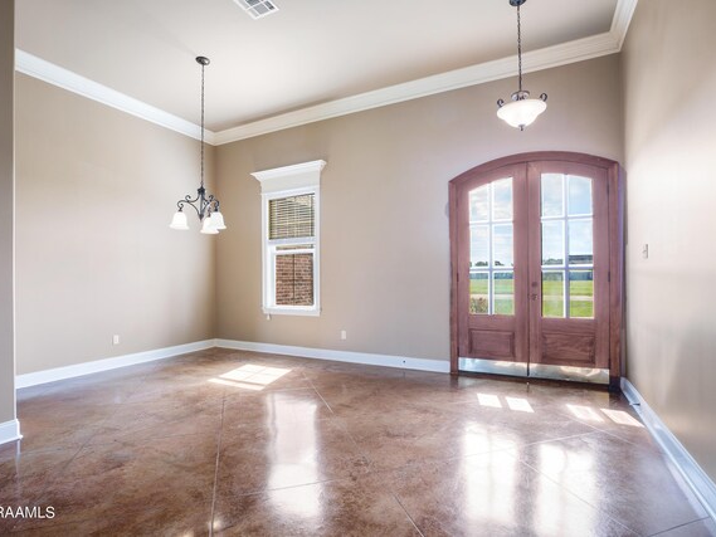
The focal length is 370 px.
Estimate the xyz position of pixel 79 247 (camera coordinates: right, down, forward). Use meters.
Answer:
(-3.38, -0.26, 4.36)

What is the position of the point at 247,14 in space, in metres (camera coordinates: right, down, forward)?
(-1.02, -2.34, 3.35)

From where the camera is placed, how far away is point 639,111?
321 centimetres

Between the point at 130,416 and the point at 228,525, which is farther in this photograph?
the point at 130,416

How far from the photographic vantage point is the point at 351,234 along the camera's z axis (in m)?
5.11

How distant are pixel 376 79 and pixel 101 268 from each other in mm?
4214

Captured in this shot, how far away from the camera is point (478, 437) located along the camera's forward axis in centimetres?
273

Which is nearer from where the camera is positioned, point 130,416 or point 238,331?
point 130,416

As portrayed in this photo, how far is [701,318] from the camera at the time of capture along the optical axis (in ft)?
6.78

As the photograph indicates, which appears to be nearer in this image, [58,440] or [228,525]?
[228,525]

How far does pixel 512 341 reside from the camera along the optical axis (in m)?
4.25

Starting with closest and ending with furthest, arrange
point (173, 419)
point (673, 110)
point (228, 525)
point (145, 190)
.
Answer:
point (228, 525), point (673, 110), point (173, 419), point (145, 190)

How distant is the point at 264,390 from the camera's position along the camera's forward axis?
383 cm

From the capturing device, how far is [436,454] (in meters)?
2.46

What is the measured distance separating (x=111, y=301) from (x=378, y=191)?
3.77 m

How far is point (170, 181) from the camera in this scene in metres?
5.47

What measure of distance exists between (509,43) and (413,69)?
104 cm

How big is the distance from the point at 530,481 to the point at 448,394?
5.16 ft

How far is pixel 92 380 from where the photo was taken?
4140mm

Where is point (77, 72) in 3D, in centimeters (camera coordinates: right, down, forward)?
(-329, -230, 420)

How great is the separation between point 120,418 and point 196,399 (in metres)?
0.66

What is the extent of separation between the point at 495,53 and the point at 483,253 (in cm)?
221

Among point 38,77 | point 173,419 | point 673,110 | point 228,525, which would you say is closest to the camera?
point 228,525
